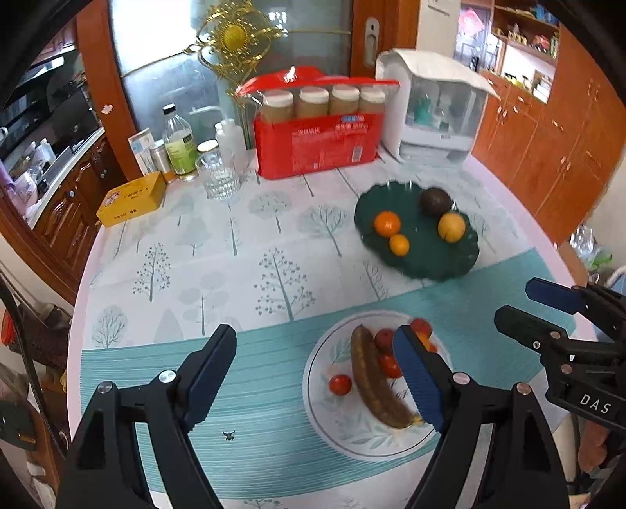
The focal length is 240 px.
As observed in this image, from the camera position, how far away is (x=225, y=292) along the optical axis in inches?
13.52

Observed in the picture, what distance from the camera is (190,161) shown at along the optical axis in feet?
1.585

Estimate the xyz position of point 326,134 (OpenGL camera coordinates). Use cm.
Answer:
(3.1, 25.9, -42.7)

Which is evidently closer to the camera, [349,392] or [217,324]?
[349,392]

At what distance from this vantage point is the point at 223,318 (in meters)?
0.319

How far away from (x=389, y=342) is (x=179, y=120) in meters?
0.597

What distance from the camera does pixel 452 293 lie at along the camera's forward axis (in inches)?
13.31

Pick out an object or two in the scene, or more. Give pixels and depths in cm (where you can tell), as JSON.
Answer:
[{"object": "green-labelled bottle", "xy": [179, 145], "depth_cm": 43.7}, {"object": "clear glass tumbler", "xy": [217, 176]}, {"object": "yellow flat box", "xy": [131, 200], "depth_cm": 42.0}]

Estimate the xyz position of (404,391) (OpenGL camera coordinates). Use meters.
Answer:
(0.118, -0.160, -0.259)

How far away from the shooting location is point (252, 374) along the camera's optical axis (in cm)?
27.6

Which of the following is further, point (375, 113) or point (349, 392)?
point (375, 113)

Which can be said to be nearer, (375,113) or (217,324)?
(217,324)

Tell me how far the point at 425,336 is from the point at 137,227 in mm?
578

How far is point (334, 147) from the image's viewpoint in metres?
0.462

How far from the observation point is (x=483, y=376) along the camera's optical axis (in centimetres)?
25.7

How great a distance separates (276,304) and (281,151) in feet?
0.966

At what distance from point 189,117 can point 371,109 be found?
413 millimetres

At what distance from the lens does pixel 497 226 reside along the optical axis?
428 millimetres
